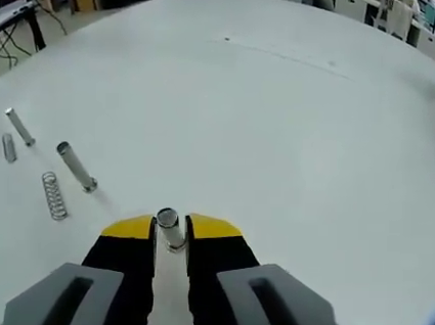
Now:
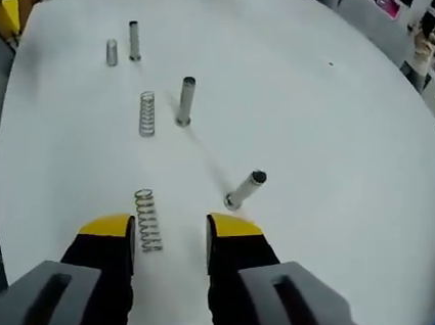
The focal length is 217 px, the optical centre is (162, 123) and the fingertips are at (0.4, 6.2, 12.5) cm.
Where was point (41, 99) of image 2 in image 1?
out of view
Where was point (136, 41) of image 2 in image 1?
[22, 127]
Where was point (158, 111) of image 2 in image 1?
[64, 187]
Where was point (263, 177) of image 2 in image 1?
[171, 216]
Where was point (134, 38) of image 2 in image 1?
[19, 125]
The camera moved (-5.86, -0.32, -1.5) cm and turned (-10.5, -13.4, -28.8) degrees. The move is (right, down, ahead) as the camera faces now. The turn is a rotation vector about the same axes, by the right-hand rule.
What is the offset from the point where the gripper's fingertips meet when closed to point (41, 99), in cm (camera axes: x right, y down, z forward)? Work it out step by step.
In image 1: out of view, so can't triangulate
Depth by eye ≈ 24.4 cm
Right of the camera ≈ -15.4 cm
Down from the camera ≈ -3.0 cm
Offset = (right, down, depth) - fingertips = (-15.4, -3.0, 24.4) - (0.4, 6.2, 12.5) = (-15.8, -9.2, 11.9) cm
Between the fingers? no
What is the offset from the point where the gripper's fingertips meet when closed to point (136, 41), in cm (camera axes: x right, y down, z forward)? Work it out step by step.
In image 1: (22, 127)
Lens distortion: too large to triangulate
Depth by eye ≈ 27.7 cm
Right of the camera ≈ -3.5 cm
Down from the camera ≈ -11.1 cm
Offset = (right, down, depth) - fingertips = (-3.5, -11.1, 27.7) - (0.4, 6.2, 12.5) = (-3.9, -17.3, 15.2) cm
Between the fingers? no
